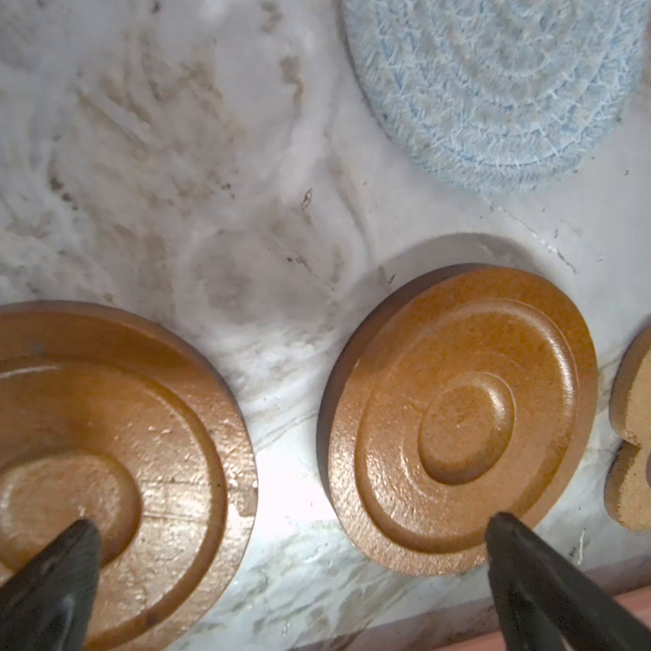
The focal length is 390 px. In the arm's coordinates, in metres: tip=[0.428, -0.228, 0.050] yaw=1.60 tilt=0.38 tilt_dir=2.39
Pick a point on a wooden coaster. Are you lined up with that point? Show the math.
Wooden coaster: pixel (458, 405)
Going straight down, the gripper lands at: (260, 476)
Gap right in the image ≈ 0.075 m
Gap up in the image ≈ 0.011 m
Image right, in the arm's axes = (cos(yaw), sin(yaw)) = (cos(1.60), sin(1.60)) = (-0.029, 1.000)
Image up, in the arm's axes = (-sin(yaw), cos(yaw)) = (-1.000, -0.029)
Move = gap right × image right + gap up × image up = 0.075 × (-0.029, 1.000) + 0.011 × (-1.000, -0.029) = (-0.013, 0.075) m
Target = tip + move = (0.428, -0.228) + (-0.013, 0.075) = (0.415, -0.153) m
Distance to move = √((-0.013)² + 0.075²) = 0.076 m
Lined up (within 0.02 m)? 0.076 ≥ 0.02, so no
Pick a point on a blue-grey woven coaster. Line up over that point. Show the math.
Blue-grey woven coaster: pixel (497, 42)
Going straight down, the gripper lands at: (260, 476)
Gap right in the image ≈ 0.075 m
Gap up in the image ≈ 0.122 m
Image right, in the arm's axes = (cos(yaw), sin(yaw)) = (cos(1.60), sin(1.60)) = (-0.029, 1.000)
Image up, in the arm's axes = (-sin(yaw), cos(yaw)) = (-1.000, -0.029)
Move = gap right × image right + gap up × image up = 0.075 × (-0.029, 1.000) + 0.122 × (-1.000, -0.029) = (-0.124, 0.071) m
Target = tip + move = (0.428, -0.228) + (-0.124, 0.071) = (0.304, -0.157) m
Distance to move = √((-0.124)² + 0.071²) = 0.143 m
Lined up already (within 0.02 m)? 0.143 ≥ 0.02, so no
